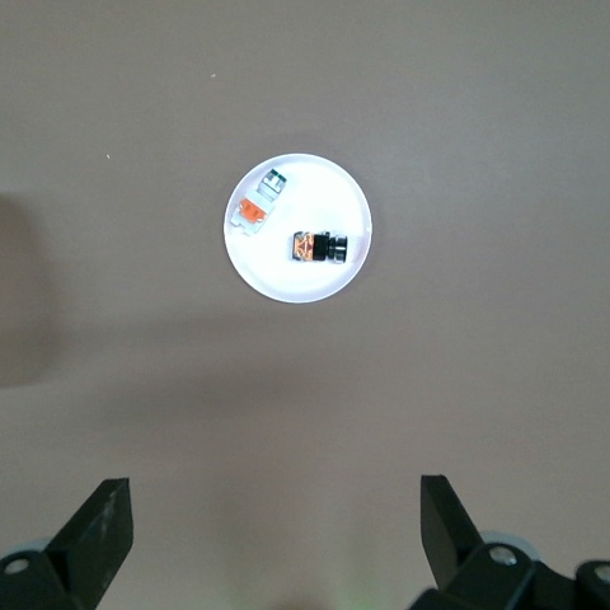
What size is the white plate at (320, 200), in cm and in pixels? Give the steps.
Real size ≈ 18.5 cm
Edges: (298, 154), (298, 301)
Apparent size = 301 − 154 = 147 px
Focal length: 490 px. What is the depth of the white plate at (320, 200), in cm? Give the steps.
Distance from the camera = focal length × real size ÷ apparent size = 490 × 18.5 ÷ 147 = 61.7 cm
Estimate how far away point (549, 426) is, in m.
0.665
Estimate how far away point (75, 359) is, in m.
0.664
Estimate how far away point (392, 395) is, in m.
0.663
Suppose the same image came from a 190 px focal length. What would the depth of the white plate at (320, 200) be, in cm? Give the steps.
Distance from the camera = focal length × real size ÷ apparent size = 190 × 18.5 ÷ 147 = 23.9 cm
